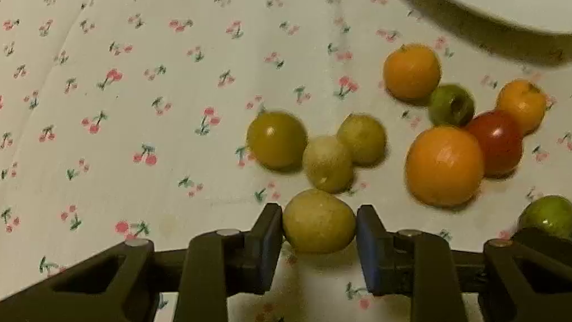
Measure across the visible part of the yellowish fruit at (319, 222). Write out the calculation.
Real span ~ 2.3 cm
Edge pixels: (319, 190), (319, 253)
Span in pixels = 253 - 190 = 63 px
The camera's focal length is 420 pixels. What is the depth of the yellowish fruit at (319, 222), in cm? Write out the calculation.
Distance = focal length * real span / span in pixels = 420 * 2.3 / 63 = 15.3 cm
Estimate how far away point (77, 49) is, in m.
0.26
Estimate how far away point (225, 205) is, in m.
0.20
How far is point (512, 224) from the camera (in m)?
0.21
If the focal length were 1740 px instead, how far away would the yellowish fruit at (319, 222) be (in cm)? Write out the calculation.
Distance = focal length * real span / span in pixels = 1740 * 2.3 / 63 = 63.5 cm
